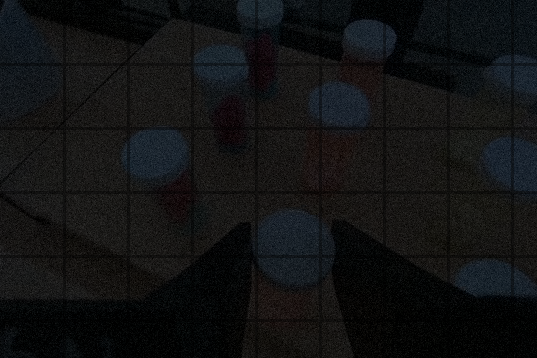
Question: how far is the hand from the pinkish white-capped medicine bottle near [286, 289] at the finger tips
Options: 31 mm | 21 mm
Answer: 21 mm

